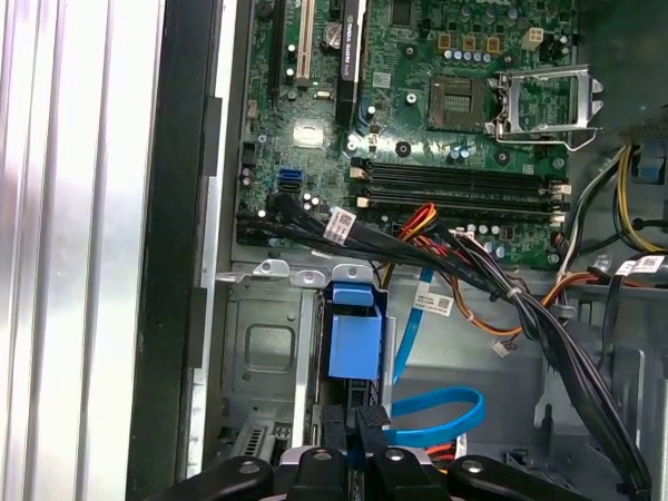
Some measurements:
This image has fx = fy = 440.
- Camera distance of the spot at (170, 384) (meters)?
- Approx. 0.167 meters
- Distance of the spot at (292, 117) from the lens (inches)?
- Approx. 13.1 inches
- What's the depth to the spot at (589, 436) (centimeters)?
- Approx. 29.2 centimeters
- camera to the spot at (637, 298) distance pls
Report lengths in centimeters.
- Approx. 25.4 centimeters
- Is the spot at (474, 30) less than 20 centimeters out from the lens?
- No
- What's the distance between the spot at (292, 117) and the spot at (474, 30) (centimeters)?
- Approx. 15.5 centimeters
